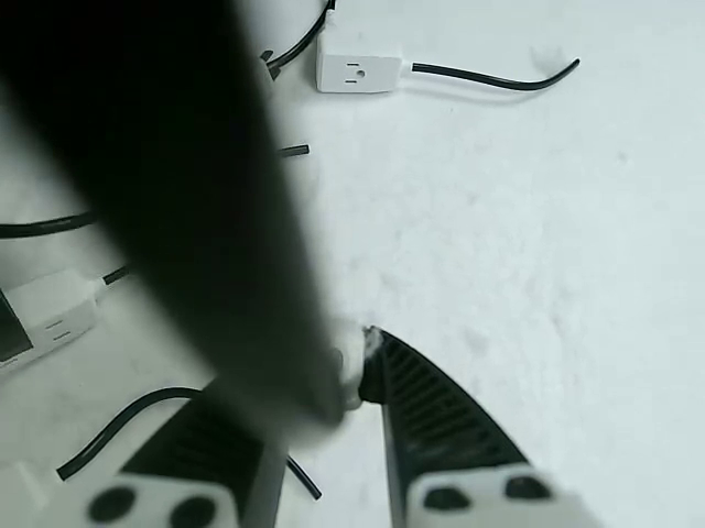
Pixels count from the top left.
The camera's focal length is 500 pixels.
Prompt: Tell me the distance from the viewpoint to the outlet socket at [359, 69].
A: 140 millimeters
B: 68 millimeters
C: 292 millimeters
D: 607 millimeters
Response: C: 292 millimeters

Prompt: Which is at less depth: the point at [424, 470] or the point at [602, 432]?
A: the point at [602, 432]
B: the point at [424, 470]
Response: B: the point at [424, 470]

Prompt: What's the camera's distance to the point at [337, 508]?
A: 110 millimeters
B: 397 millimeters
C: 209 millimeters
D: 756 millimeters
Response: C: 209 millimeters

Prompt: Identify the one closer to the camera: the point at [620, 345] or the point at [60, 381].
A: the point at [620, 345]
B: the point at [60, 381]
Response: B: the point at [60, 381]

